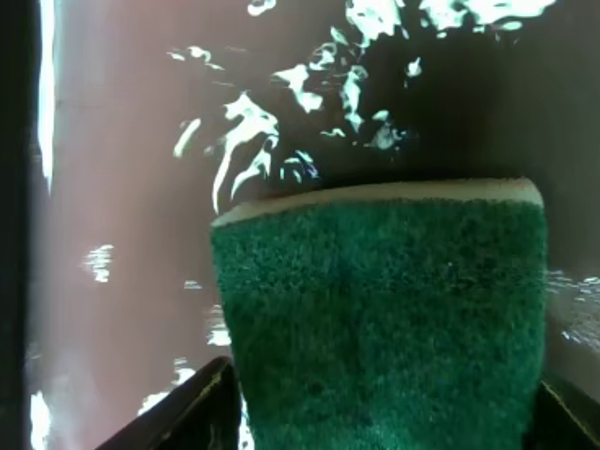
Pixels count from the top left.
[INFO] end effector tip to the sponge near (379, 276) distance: 2.6 centimeters
